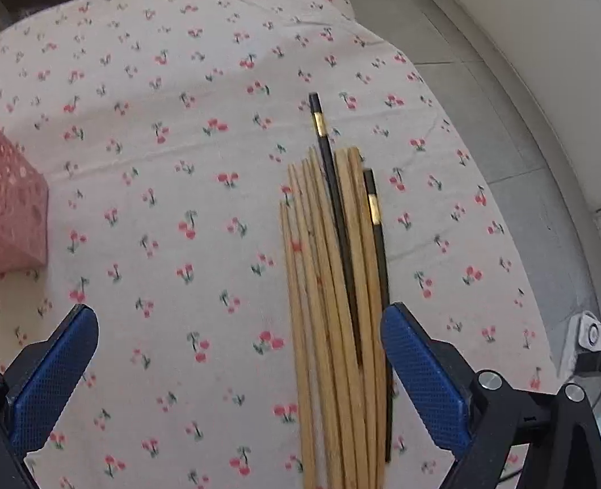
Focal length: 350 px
Q: Please estimate how far the point at (93, 112) lies from the point at (427, 364). Measure in cm. Just the number.
A: 28
Q: Camera distance of the point at (375, 61) (cm)? Just the number.
A: 29
Q: the depth at the point at (427, 364) (cm)? Just the number.
A: 8
Q: Work out how far the point at (305, 217) is from the camera's viewpoint. Measure in cm. Just the number.
A: 23
